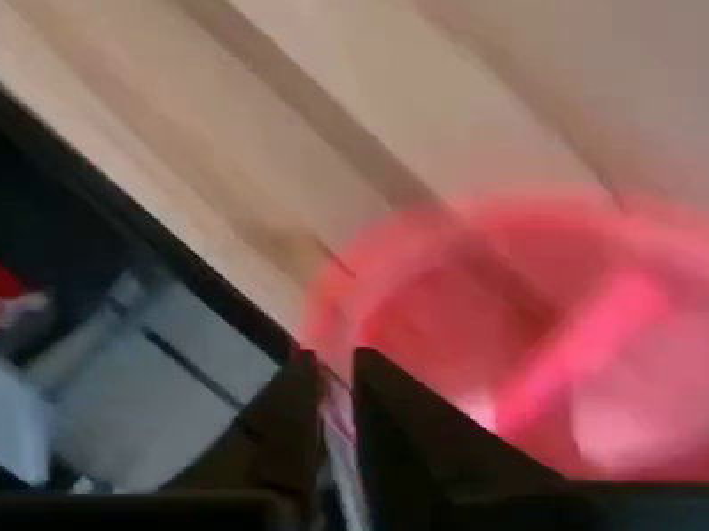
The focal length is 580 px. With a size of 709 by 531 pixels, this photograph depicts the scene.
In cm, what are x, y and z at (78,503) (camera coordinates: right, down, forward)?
(-1.7, 1.5, 3.3)

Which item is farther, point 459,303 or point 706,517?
point 459,303

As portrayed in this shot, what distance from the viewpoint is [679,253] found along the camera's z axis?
16.2 cm

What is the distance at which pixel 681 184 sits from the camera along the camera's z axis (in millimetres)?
152

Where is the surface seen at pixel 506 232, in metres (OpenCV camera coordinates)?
(0.043, -0.009, 0.174)

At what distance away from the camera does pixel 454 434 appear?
73 millimetres

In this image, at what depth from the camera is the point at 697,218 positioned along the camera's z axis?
0.510 ft

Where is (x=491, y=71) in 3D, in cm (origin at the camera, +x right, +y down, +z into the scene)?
(3.4, -5.0, 15.3)

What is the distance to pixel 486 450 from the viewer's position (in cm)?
6.9

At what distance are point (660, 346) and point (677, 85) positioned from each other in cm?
7.2

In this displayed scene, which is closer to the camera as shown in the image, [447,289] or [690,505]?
[690,505]

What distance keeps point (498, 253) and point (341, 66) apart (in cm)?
7.1

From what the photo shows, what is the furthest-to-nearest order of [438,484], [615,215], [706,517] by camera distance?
1. [615,215]
2. [438,484]
3. [706,517]

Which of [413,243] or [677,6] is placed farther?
[413,243]

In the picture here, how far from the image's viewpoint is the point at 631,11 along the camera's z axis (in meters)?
0.137

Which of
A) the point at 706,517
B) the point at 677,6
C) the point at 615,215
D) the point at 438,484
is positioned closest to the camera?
the point at 706,517

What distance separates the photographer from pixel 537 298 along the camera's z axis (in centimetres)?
17.8

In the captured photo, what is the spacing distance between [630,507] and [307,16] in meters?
0.148

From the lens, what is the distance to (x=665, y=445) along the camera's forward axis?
0.578ft

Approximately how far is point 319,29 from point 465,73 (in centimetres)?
4.1

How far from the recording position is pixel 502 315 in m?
0.180

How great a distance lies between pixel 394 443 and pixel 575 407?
0.388 feet
